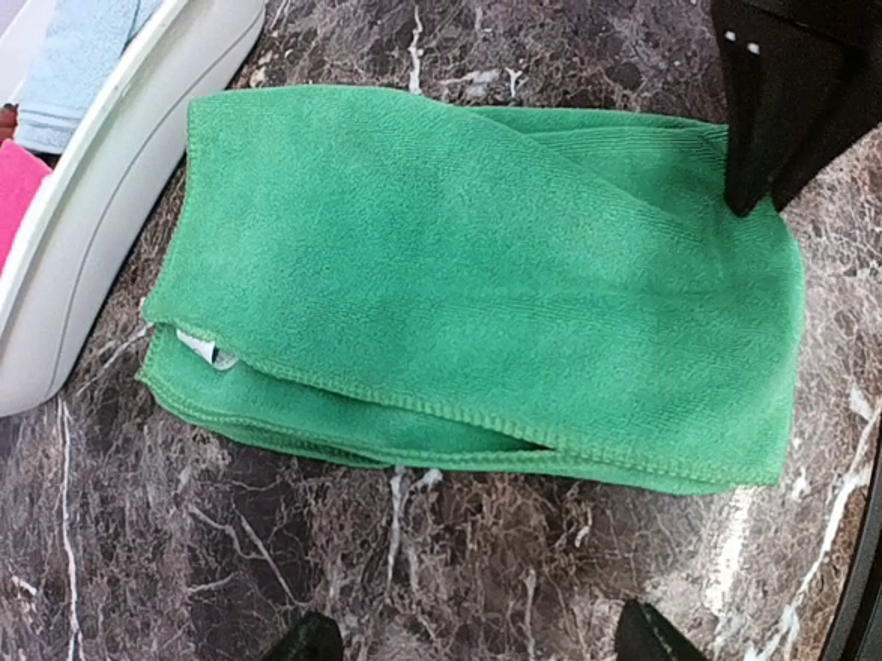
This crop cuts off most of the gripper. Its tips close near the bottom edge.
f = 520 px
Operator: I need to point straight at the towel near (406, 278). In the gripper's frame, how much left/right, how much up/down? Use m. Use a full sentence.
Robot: To line the gripper up with the towel near (406, 278) in its own frame, it should move 0.026 m to the left and 0.038 m up.
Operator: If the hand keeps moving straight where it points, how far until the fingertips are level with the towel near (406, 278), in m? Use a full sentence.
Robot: The axial distance from the jaws to the towel near (406, 278) is 0.125 m.
